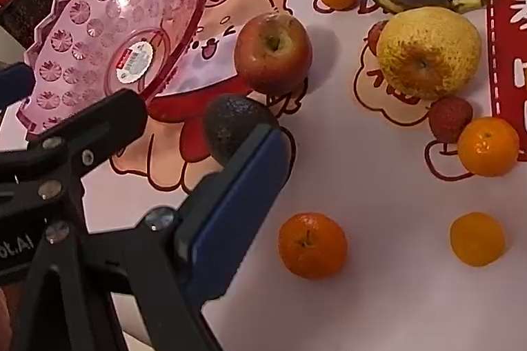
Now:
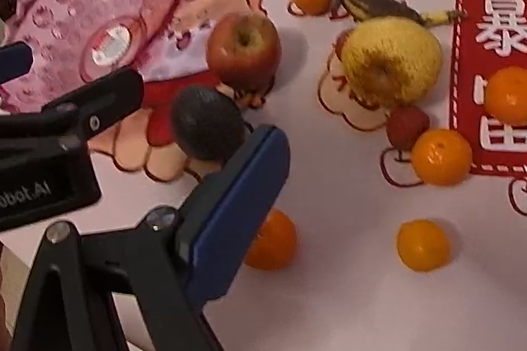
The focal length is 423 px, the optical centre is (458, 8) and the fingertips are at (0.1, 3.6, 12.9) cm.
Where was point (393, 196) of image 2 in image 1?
[442, 191]
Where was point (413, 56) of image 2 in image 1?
[452, 45]
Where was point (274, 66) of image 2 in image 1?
[306, 67]
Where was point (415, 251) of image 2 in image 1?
[469, 246]
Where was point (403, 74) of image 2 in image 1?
[444, 65]
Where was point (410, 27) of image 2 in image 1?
[444, 15]
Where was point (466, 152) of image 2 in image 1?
[513, 139]
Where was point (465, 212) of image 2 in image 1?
[516, 200]
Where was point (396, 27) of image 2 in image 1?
[431, 16]
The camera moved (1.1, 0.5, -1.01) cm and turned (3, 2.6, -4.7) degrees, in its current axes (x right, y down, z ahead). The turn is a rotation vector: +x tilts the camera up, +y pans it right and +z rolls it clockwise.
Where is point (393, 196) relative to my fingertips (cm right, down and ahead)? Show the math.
Match in image 1: (442, 191)
Lens distortion: too large to triangulate
Depth by eye ≈ 27.0 cm
Right of the camera ≈ -4.5 cm
Down from the camera ≈ 13.1 cm
Offset = (right, down, depth) − fingertips = (-4.5, 13.1, 27.0) − (0.1, 3.6, 12.9) = (-4.6, 9.5, 14.1) cm
Between the fingers? no
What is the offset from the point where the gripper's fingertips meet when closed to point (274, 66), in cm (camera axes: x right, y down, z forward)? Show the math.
Match in image 1: (306, 67)
Lens distortion: too large to triangulate
Depth by eye ≈ 31.3 cm
Right of the camera ≈ -14.8 cm
Down from the camera ≈ 4.7 cm
Offset = (right, down, depth) − fingertips = (-14.8, 4.7, 31.3) − (0.1, 3.6, 12.9) = (-14.9, 1.1, 18.4) cm
Between the fingers? no
